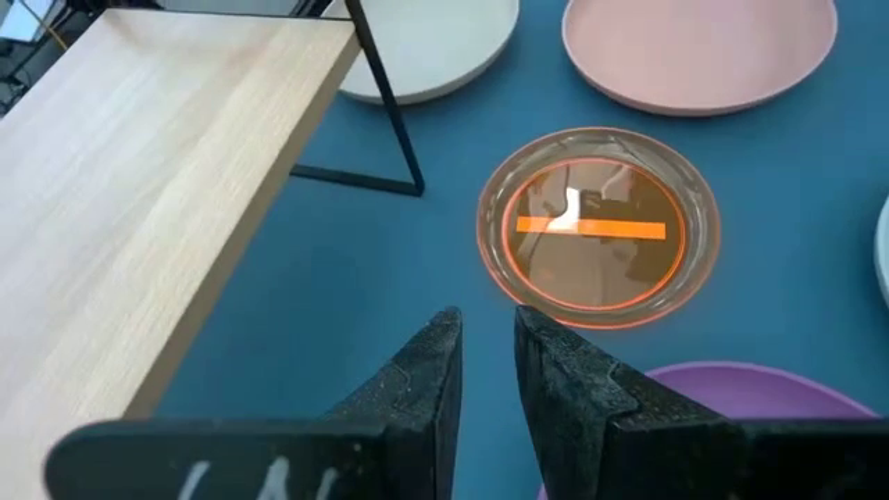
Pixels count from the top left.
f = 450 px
Operator: gripper has to go right for the translucent orange plate @ (597, 229)?
Options: No | Yes
Robot: Yes
Operator: my fingertips and the pink plate @ (686, 57): how far apart?
Options: 1.5 inches | 6.8 inches | 14.2 inches | 3.2 inches
Robot: 14.2 inches
Operator: Given the gripper's current pointing direction, how far ahead of the fingertips is the translucent orange plate @ (597, 229)?
Options: 12.3 inches | 8.0 inches
Robot: 8.0 inches
